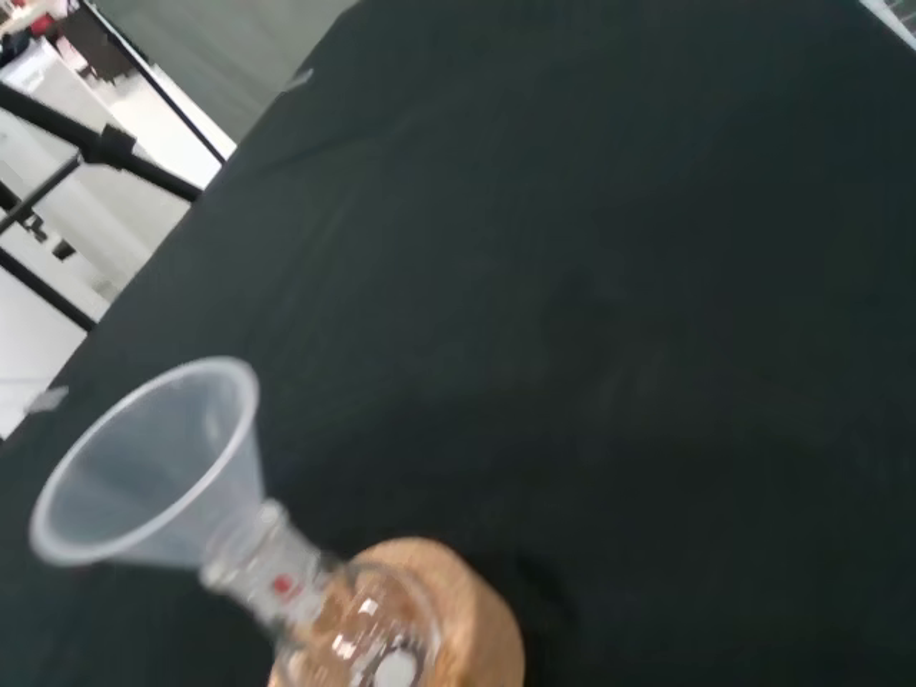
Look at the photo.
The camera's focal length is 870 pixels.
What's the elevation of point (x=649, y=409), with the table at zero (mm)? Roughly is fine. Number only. 0
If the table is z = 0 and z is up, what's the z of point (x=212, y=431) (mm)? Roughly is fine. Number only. 116
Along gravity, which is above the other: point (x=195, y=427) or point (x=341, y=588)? point (x=195, y=427)
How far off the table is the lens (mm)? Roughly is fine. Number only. 226
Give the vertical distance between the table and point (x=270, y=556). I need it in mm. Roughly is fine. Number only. 88
